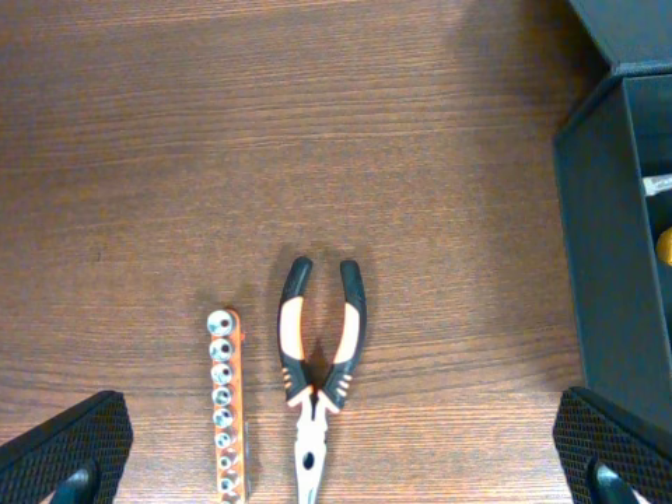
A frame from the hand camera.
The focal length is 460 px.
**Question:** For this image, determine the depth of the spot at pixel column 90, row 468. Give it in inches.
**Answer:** 3.2in

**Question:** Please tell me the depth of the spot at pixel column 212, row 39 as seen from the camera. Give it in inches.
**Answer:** 13.1in

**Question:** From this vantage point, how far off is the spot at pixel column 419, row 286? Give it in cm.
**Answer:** 29.0cm

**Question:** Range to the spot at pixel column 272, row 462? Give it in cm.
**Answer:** 28.2cm

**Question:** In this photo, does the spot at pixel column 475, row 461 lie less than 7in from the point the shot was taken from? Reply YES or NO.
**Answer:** NO

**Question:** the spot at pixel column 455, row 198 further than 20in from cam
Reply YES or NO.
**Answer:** NO

